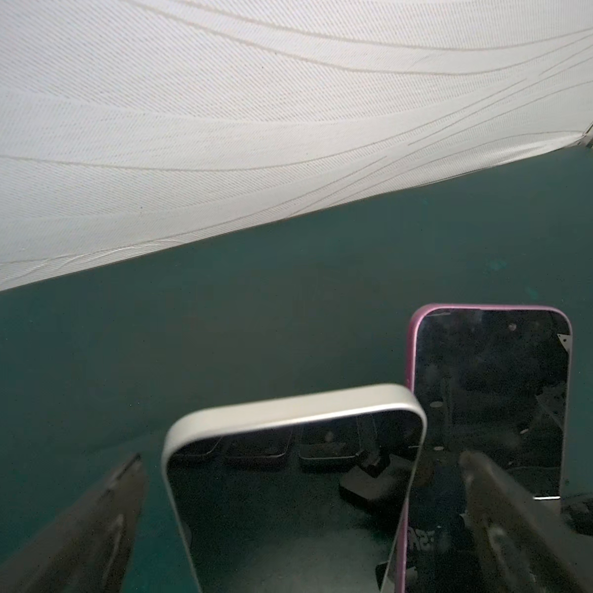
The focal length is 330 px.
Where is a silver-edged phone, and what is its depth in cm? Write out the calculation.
Pixel: (296, 488)
Endpoints: (167, 488), (409, 488)
Span in pixels = 409 − 167 = 242 px
Real span ≈ 7.1 cm
Distance from the camera = focal length × real span / span in pixels = 330 × 7.1 / 242 = 9.7 cm
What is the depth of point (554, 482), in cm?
14.4
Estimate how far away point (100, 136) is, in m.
0.254
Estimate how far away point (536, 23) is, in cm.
34.3
